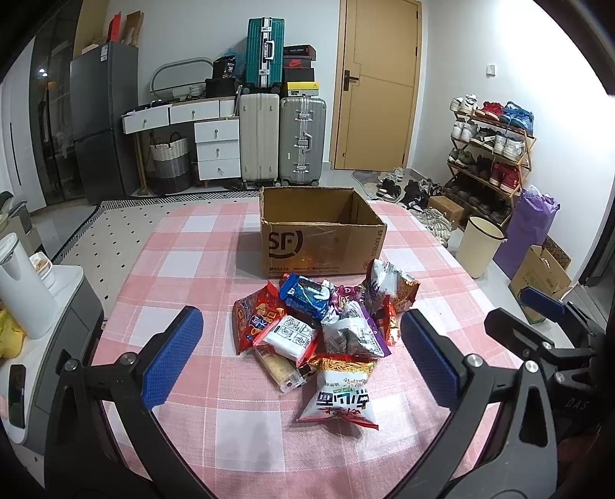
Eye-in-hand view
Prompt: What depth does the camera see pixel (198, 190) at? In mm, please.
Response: Its depth is about 2161 mm.

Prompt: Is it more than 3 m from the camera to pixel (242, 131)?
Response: no

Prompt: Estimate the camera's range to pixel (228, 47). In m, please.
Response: Close to 1.717 m.

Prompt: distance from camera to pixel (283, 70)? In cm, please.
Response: I'd estimate 178.5 cm.

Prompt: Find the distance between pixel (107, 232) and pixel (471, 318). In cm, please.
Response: It comes to 229.9 cm.

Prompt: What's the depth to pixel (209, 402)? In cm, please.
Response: 25.8 cm from the camera.

